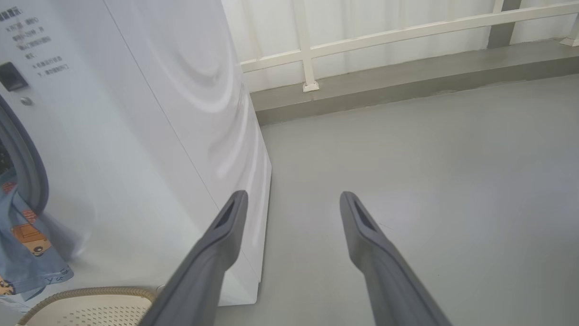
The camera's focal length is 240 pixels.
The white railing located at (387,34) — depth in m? 1.025 metres.
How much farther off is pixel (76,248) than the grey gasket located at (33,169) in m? 0.068 metres.
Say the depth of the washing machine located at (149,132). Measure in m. 0.227 metres.
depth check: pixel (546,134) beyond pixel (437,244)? Yes.
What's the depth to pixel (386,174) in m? 0.689 metres.
